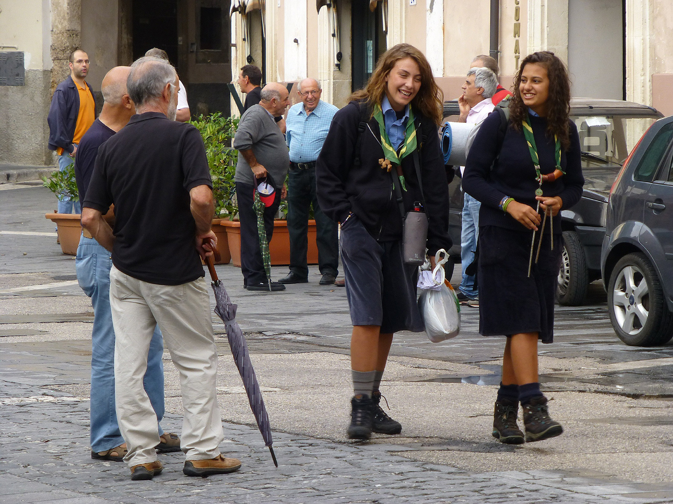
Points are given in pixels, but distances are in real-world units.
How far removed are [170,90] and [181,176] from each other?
1.45ft

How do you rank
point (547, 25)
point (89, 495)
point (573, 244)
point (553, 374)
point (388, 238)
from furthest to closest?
point (547, 25)
point (573, 244)
point (553, 374)
point (388, 238)
point (89, 495)

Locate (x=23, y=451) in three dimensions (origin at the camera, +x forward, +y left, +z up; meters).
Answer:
(10.54, 1.42, -0.90)

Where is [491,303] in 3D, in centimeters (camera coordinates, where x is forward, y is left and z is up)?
(1102, -74, -24)

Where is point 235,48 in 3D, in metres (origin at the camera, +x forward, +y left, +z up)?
(51.05, 2.21, 4.46)

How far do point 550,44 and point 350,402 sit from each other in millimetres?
18062

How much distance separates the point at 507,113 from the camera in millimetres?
11092

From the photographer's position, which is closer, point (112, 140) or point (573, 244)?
point (112, 140)

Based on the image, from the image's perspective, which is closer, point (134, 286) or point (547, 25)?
point (134, 286)

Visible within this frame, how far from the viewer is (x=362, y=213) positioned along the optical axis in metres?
11.1

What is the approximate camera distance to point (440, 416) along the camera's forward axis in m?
12.0

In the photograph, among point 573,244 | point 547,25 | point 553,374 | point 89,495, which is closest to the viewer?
point 89,495

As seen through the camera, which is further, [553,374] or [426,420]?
[553,374]

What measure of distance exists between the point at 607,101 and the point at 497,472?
42.1 ft

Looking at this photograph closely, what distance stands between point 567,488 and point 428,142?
9.13ft

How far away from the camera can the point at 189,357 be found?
386 inches

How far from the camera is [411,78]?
11169 mm

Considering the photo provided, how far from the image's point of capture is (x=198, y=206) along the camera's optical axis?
9.48 metres

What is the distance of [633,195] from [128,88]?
7.36 meters

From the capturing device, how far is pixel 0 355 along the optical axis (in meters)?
15.9

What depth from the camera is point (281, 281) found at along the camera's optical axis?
23.4 metres

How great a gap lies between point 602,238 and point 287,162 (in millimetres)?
4065

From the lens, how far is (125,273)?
9826 millimetres
